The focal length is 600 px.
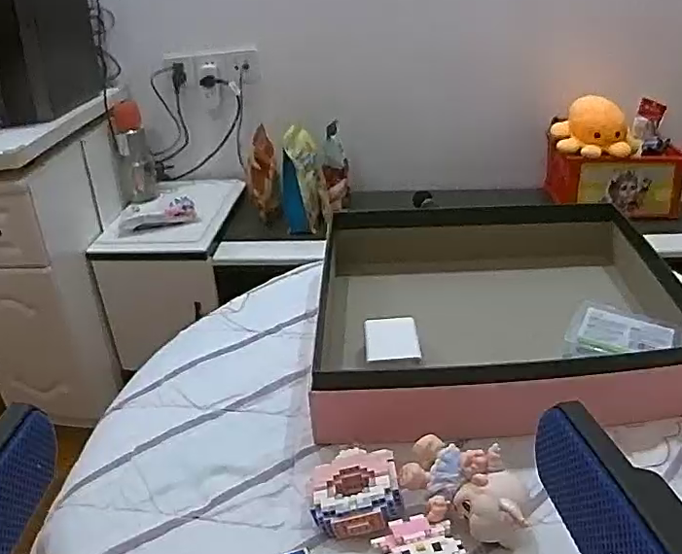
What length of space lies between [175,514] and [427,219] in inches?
13.73

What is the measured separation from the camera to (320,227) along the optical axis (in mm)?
1376

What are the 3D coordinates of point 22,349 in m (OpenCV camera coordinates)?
(-0.739, 0.180, 1.259)

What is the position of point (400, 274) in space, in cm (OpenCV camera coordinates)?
(5.5, -0.2, 55.9)

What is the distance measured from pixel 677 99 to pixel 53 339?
1678 mm

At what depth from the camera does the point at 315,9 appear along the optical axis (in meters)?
1.354

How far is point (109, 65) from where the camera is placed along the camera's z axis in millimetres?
1448

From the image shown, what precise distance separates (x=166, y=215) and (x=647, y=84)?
127.4 cm

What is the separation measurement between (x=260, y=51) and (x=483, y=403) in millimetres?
1265

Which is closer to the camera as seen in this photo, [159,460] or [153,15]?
[159,460]

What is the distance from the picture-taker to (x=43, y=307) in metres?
1.196

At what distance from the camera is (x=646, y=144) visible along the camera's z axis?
134.4 cm

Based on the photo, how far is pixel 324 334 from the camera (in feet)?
1.380

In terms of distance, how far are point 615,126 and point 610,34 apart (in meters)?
0.286

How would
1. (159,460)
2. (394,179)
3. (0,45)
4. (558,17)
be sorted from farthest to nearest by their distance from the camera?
(394,179) → (558,17) → (0,45) → (159,460)

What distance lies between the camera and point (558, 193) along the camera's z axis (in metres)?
1.403

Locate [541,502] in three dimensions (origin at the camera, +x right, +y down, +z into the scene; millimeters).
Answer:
(120, 134, 326)

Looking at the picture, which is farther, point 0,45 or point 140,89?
point 140,89

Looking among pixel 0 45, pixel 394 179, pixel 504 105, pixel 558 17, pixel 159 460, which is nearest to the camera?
pixel 159 460

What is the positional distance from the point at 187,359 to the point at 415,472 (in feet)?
0.732

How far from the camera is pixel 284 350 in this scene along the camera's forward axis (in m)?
0.471

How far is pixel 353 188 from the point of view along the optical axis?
1576 millimetres

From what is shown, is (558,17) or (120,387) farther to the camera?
(120,387)
